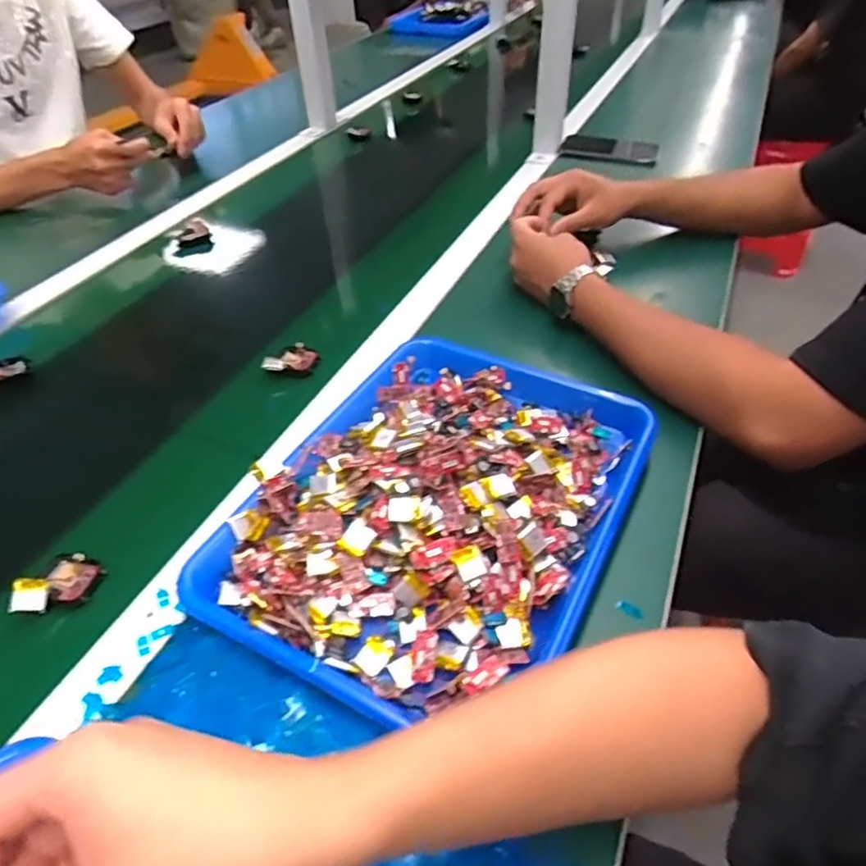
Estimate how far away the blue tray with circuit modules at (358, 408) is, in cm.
47.0
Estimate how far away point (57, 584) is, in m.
0.42
